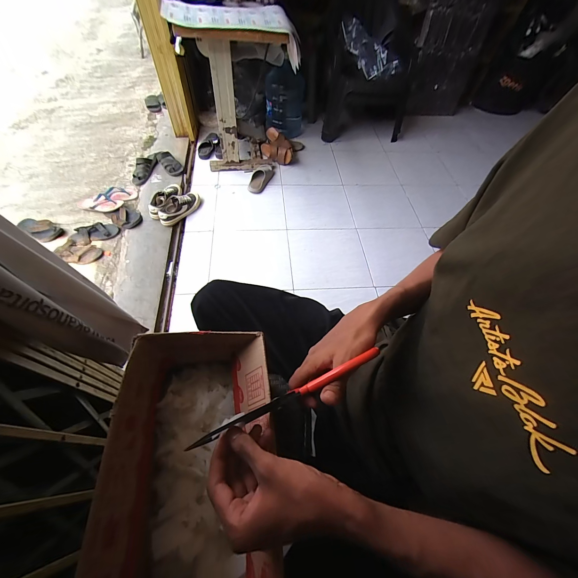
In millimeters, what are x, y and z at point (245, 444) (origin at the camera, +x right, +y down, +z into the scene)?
(-40, 144, 245)

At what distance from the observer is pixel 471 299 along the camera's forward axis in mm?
227

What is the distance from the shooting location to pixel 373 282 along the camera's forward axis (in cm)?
129.2

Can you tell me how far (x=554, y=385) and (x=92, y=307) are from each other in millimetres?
507

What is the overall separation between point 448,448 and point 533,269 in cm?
16.6

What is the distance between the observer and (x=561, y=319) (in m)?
0.16

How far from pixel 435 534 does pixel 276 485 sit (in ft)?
0.45

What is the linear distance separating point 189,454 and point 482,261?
1.352 ft

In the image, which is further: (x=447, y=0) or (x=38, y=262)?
(x=447, y=0)

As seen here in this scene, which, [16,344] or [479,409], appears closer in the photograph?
[479,409]

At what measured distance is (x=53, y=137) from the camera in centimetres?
175.8

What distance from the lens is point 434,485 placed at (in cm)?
26.0

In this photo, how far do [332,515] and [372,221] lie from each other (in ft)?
4.96

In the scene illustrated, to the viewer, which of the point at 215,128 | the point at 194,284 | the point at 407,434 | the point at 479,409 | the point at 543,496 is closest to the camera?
the point at 543,496

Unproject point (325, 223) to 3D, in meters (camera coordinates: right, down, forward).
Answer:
(0.203, -0.363, 1.478)

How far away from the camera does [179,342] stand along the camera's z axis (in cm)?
36.7

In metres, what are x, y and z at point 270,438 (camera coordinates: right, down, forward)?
(-0.019, 0.156, 0.276)

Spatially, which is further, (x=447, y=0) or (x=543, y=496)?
(x=447, y=0)

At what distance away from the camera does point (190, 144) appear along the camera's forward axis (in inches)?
69.78

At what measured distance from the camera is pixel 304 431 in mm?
450

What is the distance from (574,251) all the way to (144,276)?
53.48 inches

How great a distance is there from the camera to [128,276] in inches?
48.26

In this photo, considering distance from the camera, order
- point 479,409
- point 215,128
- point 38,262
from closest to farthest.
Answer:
point 479,409 → point 38,262 → point 215,128
